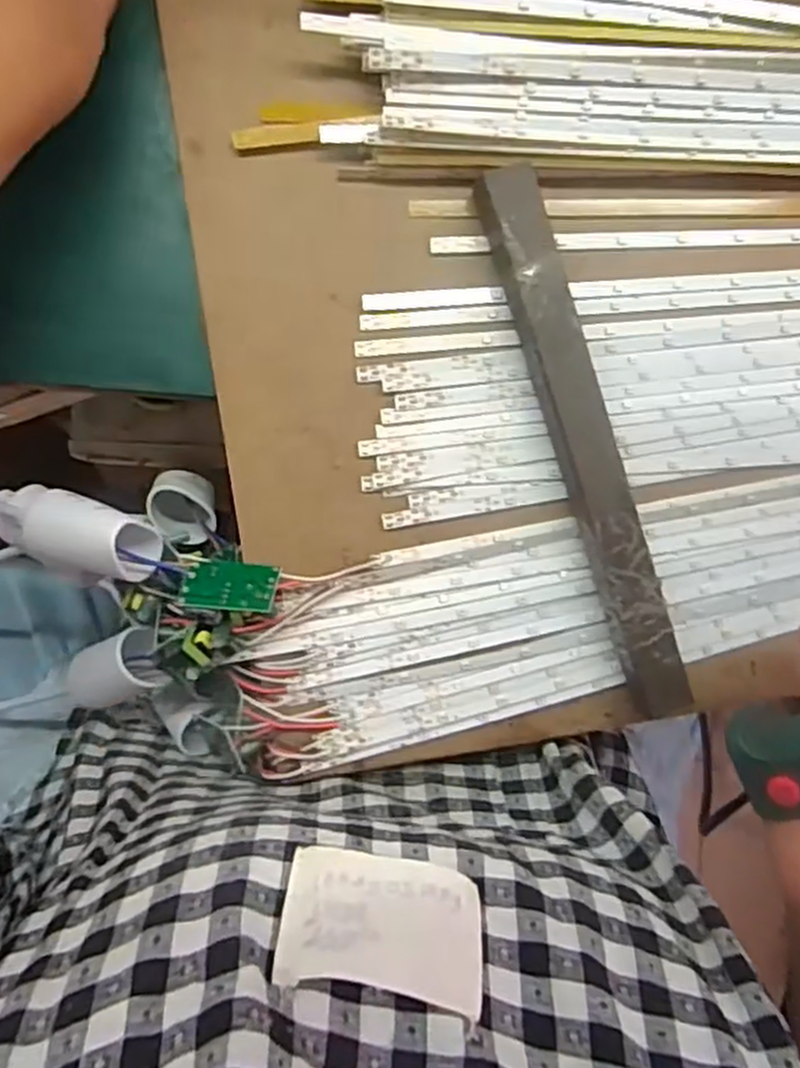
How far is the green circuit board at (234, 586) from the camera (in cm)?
28.3
